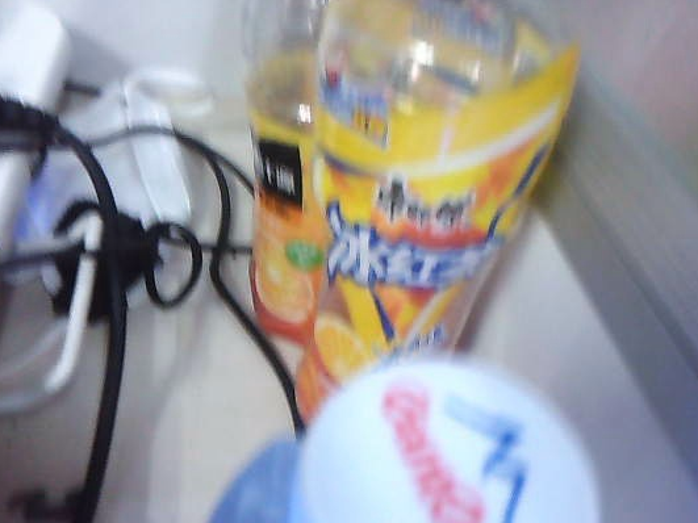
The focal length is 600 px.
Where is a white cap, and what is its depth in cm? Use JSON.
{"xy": [446, 513], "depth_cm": 6.1}
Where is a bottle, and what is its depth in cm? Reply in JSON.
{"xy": [281, 24], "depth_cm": 21.7}
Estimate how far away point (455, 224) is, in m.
0.157
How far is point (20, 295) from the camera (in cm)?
28.6
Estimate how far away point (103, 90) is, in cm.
39.1
